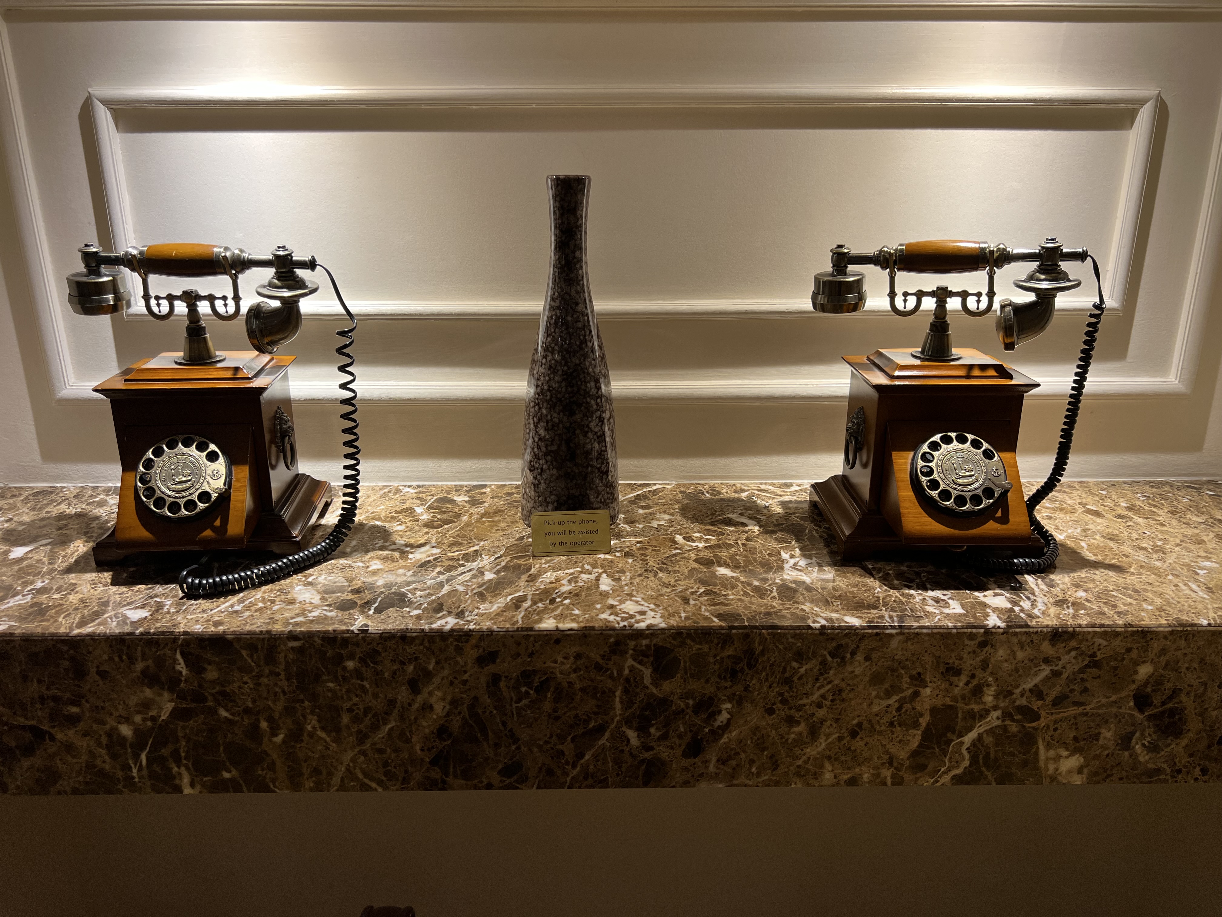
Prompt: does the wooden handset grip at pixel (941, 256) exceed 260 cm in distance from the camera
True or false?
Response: false

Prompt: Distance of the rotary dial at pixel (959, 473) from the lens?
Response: I'd estimate 105.8 cm.

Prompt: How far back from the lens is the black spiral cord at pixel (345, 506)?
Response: Estimated at 115.4 cm.

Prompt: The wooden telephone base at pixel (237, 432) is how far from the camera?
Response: It's 106.8 cm away.

